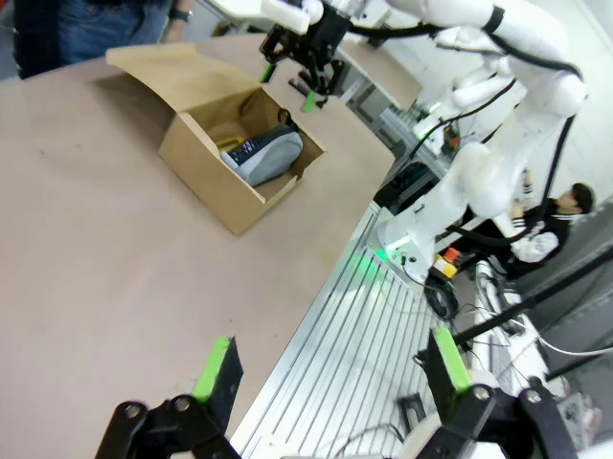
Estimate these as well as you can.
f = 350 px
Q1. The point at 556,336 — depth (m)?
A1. Around 2.432 m.

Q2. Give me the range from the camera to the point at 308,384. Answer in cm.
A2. Roughly 62.0 cm from the viewpoint.

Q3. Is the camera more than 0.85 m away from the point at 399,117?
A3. Yep

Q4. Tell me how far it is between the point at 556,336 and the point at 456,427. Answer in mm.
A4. 3316 mm

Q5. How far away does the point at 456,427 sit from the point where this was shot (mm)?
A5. Maybe 73 mm.

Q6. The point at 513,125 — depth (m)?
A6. Roughly 0.667 m from the viewpoint.

